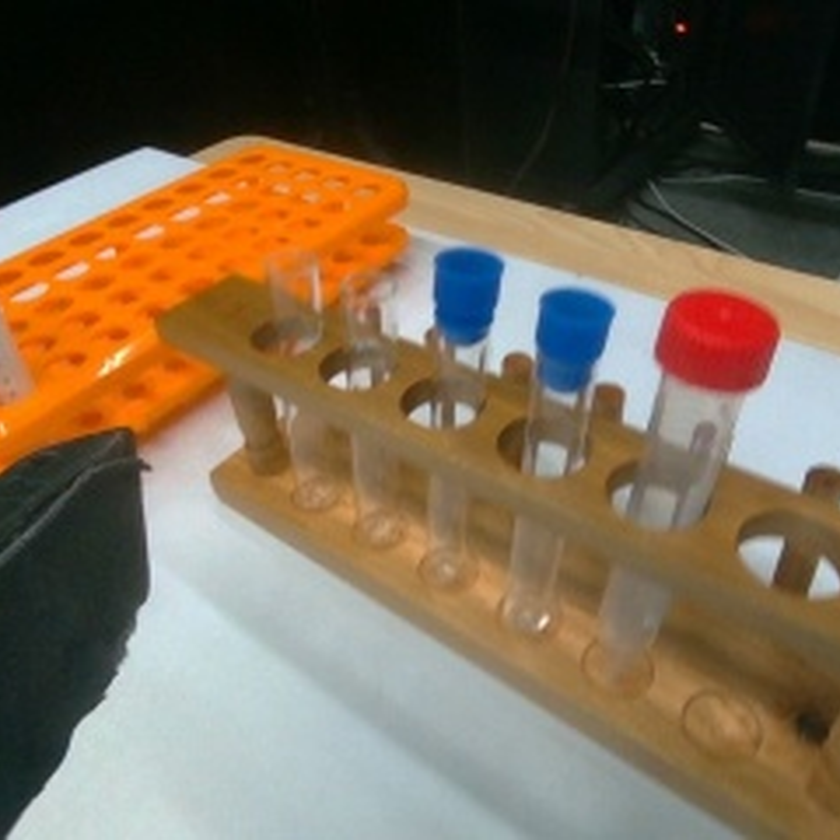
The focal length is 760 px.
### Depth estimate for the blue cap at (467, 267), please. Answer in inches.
~6.8 in

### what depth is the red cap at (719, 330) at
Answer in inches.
~5.4 in

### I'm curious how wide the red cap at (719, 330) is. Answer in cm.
~2.0 cm

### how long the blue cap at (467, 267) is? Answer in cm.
~2.1 cm

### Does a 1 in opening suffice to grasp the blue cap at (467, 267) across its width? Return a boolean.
true

